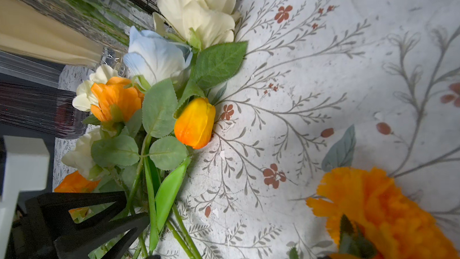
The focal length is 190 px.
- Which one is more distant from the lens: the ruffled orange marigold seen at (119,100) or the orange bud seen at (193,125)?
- That's the ruffled orange marigold.
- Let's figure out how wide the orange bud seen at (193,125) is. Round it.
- Close to 3 cm.
